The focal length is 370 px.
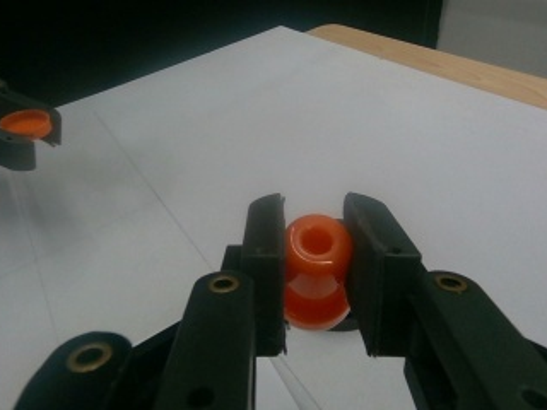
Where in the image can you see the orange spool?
(315, 265)

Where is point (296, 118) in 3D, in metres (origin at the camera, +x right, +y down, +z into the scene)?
(0.022, -0.081, 0.349)

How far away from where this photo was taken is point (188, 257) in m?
0.242

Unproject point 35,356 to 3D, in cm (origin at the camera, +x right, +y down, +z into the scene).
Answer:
(-13.0, 8.3, 20.5)

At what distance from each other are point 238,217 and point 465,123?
0.207 metres

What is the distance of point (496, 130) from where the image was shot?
29.6 centimetres

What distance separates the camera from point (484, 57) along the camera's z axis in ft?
4.632

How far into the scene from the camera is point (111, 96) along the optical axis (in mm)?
441

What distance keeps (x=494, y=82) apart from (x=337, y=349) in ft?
1.151

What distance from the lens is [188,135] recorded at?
353 millimetres

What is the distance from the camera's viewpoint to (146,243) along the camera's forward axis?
0.841 feet

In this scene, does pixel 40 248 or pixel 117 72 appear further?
pixel 117 72

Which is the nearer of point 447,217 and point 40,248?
point 447,217

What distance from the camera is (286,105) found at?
37.2 centimetres

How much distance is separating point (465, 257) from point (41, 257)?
10.91 inches

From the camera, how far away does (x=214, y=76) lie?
444 millimetres

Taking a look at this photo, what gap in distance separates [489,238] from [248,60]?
1.165 ft

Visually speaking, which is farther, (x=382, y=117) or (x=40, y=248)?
(x=382, y=117)
